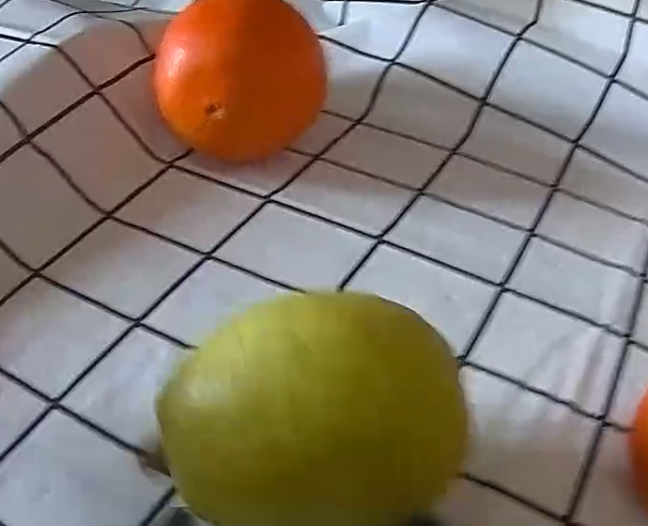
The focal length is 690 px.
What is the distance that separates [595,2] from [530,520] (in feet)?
0.806

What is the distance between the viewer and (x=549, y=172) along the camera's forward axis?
11.84 inches

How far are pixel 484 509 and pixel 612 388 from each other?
6.6cm

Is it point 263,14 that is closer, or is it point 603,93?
point 263,14

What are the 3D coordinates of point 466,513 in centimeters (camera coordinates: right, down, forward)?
(3.7, 6.4, 17.1)

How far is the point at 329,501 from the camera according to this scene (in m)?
0.112

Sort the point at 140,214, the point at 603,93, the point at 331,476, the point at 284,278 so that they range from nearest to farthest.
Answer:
the point at 331,476
the point at 284,278
the point at 140,214
the point at 603,93

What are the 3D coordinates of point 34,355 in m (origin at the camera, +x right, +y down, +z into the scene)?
(-0.090, 0.027, 0.205)

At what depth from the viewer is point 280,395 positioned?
0.109 meters

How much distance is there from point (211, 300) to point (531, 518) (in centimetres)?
12.1

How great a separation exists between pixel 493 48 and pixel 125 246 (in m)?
0.189

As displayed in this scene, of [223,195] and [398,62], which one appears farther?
[398,62]

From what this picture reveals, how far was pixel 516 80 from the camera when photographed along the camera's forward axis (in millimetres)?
307

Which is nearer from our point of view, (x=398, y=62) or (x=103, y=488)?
(x=103, y=488)

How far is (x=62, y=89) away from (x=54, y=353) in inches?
4.87

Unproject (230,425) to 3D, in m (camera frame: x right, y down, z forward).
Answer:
(-0.015, 0.026, 0.110)

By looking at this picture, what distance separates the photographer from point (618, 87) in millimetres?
294

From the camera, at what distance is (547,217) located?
273 mm

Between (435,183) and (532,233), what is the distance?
0.046 metres

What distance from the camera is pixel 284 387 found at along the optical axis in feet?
0.358

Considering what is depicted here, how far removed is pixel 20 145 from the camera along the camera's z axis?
25.6 centimetres

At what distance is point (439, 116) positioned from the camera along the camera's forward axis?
0.323m

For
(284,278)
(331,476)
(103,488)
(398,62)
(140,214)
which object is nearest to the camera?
(331,476)
